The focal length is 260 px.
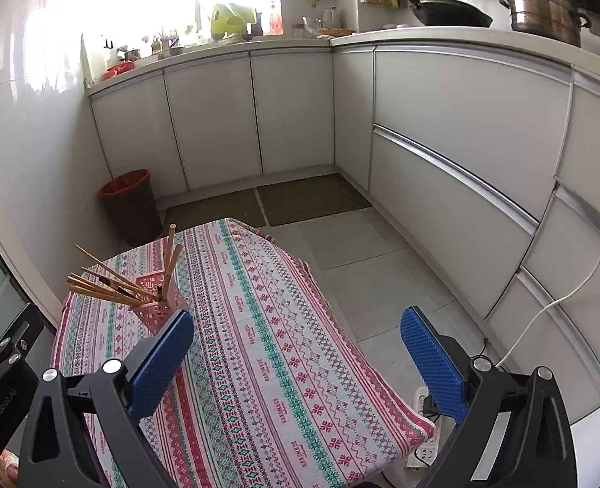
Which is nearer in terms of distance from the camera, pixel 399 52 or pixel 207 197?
pixel 399 52

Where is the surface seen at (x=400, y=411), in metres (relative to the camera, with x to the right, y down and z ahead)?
(0.142, 0.239, 0.292)

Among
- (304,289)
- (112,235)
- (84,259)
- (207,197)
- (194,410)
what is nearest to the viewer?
(194,410)

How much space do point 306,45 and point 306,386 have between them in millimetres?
1282

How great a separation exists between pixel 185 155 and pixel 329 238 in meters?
0.800

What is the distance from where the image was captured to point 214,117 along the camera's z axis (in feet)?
3.474

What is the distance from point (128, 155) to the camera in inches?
39.94

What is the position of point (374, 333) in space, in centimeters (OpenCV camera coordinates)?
(21.0, 25.2, 67.8)

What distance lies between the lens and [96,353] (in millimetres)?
356

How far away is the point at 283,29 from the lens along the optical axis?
1249 mm

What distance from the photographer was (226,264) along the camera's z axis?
54.9 cm

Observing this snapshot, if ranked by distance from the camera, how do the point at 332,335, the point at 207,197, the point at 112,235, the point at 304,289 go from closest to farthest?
the point at 332,335 → the point at 304,289 → the point at 112,235 → the point at 207,197

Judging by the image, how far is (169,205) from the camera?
1.262 metres

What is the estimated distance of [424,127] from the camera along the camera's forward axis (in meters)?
0.641

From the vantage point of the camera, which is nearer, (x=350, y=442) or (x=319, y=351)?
(x=350, y=442)

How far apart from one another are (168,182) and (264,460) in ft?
4.175

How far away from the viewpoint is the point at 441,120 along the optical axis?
0.563 meters

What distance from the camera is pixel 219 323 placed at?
430 mm

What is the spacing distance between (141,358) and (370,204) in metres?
1.214

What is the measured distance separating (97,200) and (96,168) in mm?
156

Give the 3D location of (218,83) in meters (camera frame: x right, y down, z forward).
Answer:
(-0.366, -0.722, 0.965)

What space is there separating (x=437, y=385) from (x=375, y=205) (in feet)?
3.686

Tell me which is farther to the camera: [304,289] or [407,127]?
[407,127]
